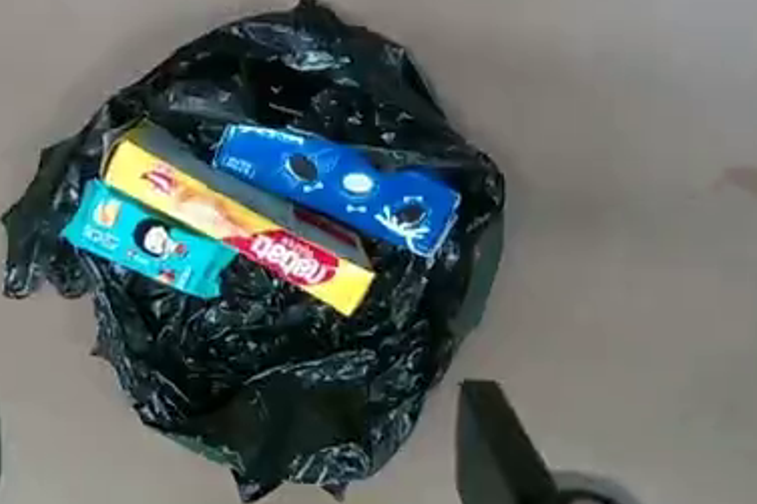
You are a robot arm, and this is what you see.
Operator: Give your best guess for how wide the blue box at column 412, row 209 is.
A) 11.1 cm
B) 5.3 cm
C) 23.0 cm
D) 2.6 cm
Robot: B) 5.3 cm
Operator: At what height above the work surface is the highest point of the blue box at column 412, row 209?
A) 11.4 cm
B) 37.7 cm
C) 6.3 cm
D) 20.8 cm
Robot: C) 6.3 cm
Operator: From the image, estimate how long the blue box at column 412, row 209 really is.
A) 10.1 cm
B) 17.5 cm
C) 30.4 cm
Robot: B) 17.5 cm
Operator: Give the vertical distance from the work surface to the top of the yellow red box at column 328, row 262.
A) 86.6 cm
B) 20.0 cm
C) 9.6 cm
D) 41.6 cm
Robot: C) 9.6 cm
